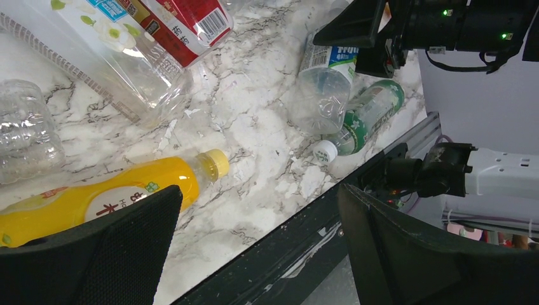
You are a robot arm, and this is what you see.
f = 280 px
Q: If I tell you to grab whichever is farther right in the image, which do you take, the green bottle at pixel (371,108) or the marble at pixel (231,120)?
A: The green bottle
Q: After the wrist spins the camera 180 degrees about its viewing axis, where does the green bottle at pixel (371,108) appear, left or right?
A: Left
Q: Suppose the yellow bottle at pixel (66,206) is moved to where the marble at pixel (231,120) now sits. Which way does it go in the image, left or right?
A: Right
Q: Suppose the yellow bottle at pixel (66,206) moved straight down the image without any sideways drift. Would it end up in the left half of the frame?
A: Yes
Q: With y measured upward from the image's bottom edge, which of the green bottle at pixel (371,108) or the yellow bottle at pixel (66,206) comes first when sorting by y ascending?
A: The yellow bottle
